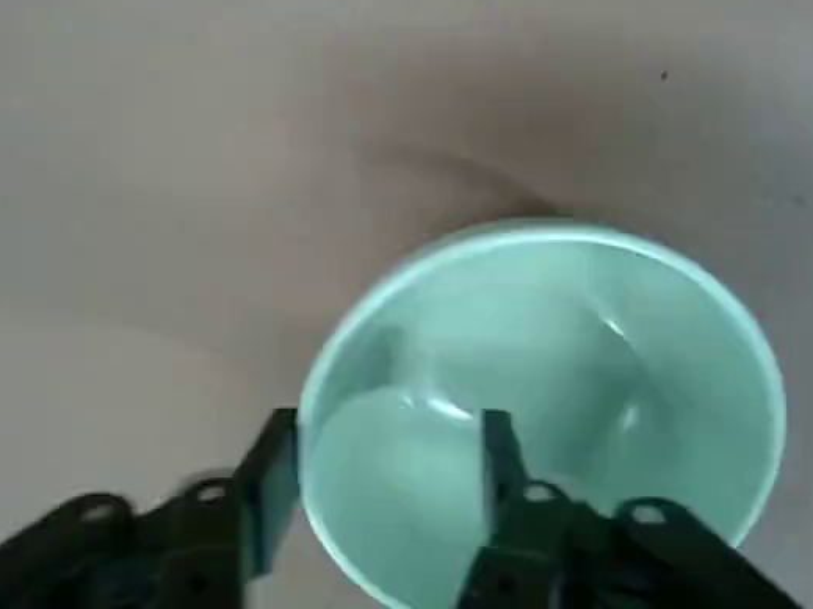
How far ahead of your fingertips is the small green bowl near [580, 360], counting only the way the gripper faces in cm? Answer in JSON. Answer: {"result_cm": 2.8}
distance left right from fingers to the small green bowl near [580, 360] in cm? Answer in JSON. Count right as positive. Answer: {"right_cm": 5.4}
